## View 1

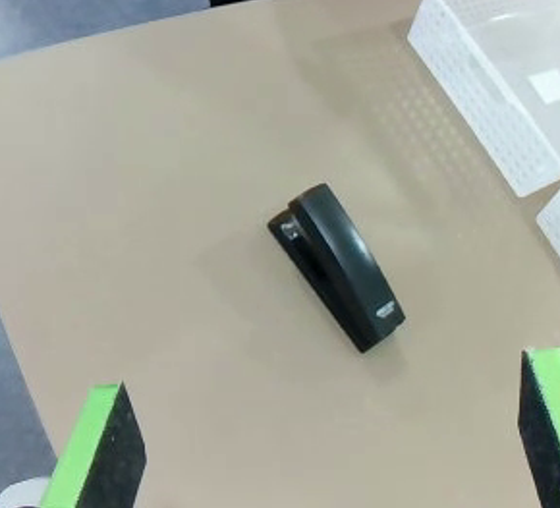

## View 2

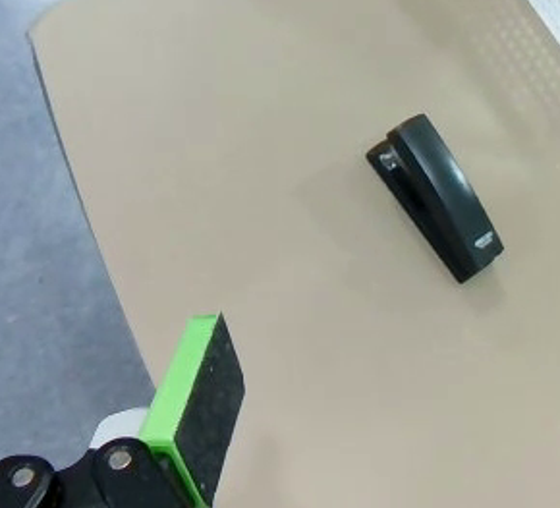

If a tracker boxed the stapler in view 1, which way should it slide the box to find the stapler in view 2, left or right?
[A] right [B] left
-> A
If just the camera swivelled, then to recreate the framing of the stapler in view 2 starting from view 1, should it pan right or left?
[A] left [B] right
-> A
